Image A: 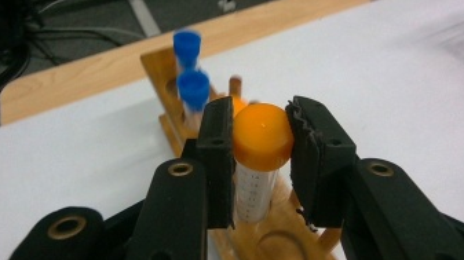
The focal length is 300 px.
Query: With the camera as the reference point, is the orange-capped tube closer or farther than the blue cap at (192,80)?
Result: Closer.
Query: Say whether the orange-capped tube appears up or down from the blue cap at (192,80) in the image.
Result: Down.
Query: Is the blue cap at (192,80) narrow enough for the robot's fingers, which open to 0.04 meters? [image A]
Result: Yes.
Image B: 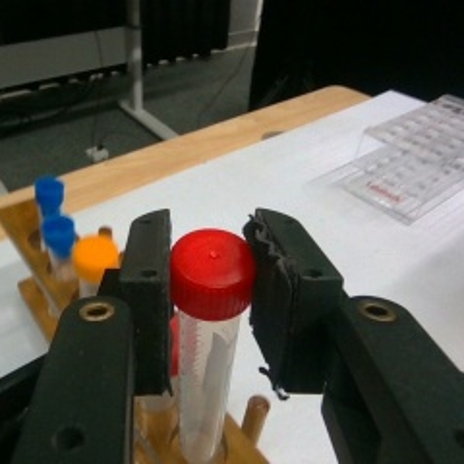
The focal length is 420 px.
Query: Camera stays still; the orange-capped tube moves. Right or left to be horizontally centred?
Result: Right.
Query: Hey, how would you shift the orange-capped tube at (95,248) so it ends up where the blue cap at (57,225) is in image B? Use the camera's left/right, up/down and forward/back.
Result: Left 0.023 meters / up 0.011 meters / forward 0.020 meters.
